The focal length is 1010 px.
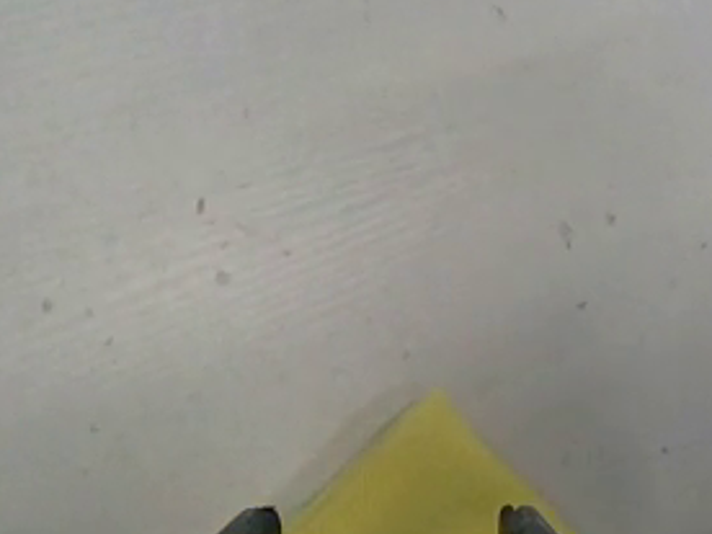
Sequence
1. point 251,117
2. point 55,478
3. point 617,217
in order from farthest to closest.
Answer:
point 617,217 → point 251,117 → point 55,478

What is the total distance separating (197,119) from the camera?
26.0 centimetres

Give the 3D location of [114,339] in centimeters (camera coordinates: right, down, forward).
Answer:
(-5.7, 1.8, 24.7)

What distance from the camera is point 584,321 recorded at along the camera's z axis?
0.279 meters

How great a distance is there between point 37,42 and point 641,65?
16.6 centimetres

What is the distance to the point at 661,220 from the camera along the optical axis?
0.291m

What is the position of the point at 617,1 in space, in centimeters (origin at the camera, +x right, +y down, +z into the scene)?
(7.8, -7.8, 29.8)

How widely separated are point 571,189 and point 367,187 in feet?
0.197

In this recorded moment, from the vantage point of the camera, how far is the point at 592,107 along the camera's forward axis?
290 millimetres

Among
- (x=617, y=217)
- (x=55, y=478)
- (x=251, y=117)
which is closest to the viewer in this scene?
(x=55, y=478)

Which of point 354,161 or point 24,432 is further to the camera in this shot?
point 354,161

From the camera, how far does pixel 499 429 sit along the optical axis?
0.268m

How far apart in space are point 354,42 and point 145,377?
0.104m

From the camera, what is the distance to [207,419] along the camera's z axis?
24.9 centimetres

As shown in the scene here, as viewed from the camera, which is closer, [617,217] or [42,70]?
[42,70]

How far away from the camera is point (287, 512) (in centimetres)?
25.1

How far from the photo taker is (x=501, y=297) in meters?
0.274

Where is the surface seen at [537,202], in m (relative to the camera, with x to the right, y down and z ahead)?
(0.051, -0.018, 0.281)

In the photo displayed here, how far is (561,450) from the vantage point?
0.272 m

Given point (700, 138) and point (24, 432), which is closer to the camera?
point (24, 432)

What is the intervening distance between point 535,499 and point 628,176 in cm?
9.8

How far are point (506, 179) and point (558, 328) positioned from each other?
0.044 m

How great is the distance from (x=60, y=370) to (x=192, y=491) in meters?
0.042
